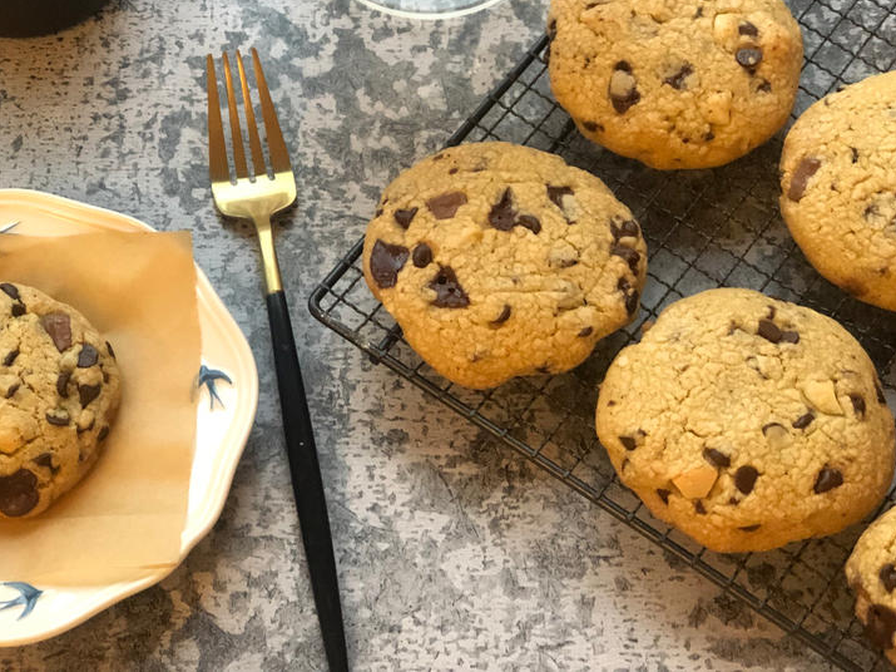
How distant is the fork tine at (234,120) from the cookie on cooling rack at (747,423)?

203 millimeters

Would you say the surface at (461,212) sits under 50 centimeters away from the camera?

No

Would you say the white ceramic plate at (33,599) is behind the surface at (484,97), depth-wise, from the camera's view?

No

